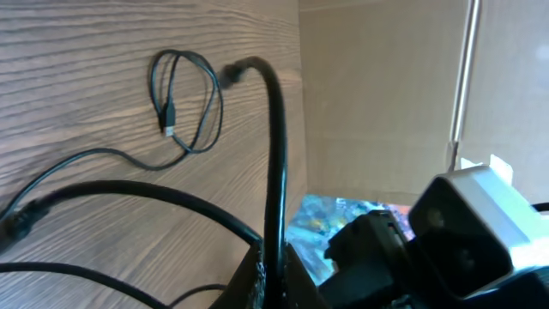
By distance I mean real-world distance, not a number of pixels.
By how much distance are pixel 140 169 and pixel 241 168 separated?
0.792 ft

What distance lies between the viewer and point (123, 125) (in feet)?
0.97

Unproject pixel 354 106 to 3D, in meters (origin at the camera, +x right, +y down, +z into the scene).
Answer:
(0.242, -0.149, 0.849)

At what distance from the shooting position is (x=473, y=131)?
0.75 metres

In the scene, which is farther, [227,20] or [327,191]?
[327,191]

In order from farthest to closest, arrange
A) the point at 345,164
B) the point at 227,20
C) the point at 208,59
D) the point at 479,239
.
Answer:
the point at 345,164
the point at 227,20
the point at 208,59
the point at 479,239

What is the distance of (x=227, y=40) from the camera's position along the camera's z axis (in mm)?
475

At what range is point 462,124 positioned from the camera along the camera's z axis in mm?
759

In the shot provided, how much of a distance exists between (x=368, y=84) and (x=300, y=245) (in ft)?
2.15

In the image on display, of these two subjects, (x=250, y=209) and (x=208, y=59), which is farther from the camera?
(x=250, y=209)

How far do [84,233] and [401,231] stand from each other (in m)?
0.28

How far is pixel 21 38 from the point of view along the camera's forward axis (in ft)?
0.69

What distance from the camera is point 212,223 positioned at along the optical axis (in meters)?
0.46

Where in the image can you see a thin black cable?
(276,163)

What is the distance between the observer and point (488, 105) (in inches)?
28.44

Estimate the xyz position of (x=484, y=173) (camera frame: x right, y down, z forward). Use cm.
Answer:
(8.5, 0.8, 11.2)

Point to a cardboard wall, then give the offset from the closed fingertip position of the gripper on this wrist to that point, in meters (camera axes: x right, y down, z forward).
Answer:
(377,102), offset (0.302, -0.189, 0.728)

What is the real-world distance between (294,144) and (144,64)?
1.850 ft

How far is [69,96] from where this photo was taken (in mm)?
244
